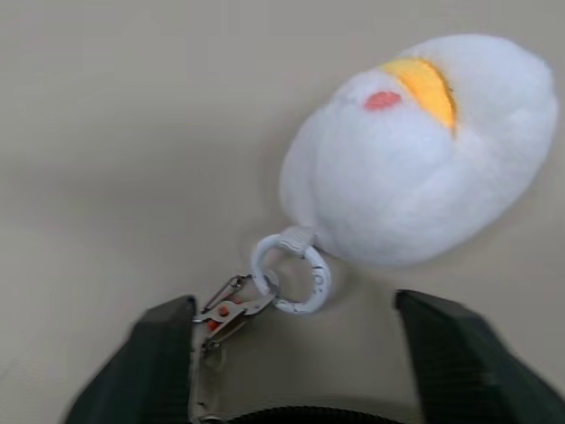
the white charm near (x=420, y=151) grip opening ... 2.4 in
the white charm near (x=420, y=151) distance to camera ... 3.4 in
